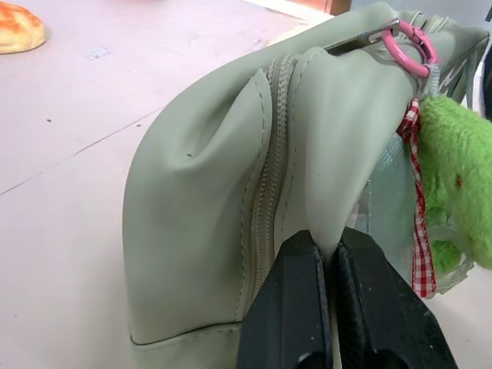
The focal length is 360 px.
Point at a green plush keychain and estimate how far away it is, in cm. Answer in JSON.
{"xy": [477, 181], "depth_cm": 9.6}
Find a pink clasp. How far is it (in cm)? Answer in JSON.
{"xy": [422, 41], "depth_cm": 11.7}
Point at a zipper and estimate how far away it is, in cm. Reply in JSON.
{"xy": [279, 74], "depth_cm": 9.6}
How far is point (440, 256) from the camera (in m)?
0.14
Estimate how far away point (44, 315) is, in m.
0.20
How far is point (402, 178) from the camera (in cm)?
12.0
